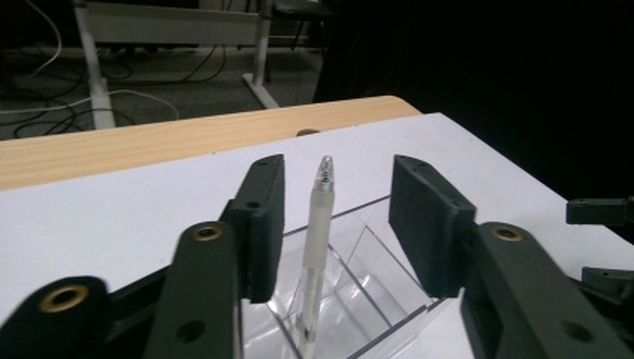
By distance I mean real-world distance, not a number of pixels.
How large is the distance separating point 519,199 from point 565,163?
534 millimetres

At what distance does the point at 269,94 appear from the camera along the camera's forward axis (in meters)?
1.716

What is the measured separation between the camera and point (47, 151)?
0.316 meters

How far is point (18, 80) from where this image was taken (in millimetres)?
1368

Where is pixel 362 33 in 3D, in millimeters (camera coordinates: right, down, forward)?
(174, -561, 1242)

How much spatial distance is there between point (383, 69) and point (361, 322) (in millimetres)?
1250

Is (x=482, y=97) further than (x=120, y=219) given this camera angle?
Yes

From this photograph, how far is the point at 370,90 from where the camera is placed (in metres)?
1.410

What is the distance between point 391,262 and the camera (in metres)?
0.228

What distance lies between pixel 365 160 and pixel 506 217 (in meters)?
0.175

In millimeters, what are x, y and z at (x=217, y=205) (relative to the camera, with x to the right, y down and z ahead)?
(-89, 23, 289)

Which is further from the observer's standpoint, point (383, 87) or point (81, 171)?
point (383, 87)

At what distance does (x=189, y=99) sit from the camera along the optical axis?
1.520 meters

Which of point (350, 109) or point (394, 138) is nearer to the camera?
point (394, 138)

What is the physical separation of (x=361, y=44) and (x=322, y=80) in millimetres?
238

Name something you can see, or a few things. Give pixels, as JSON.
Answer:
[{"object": "translucent pen", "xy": [317, 247]}]

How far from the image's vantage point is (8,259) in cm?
21.6

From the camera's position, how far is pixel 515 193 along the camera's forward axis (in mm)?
416
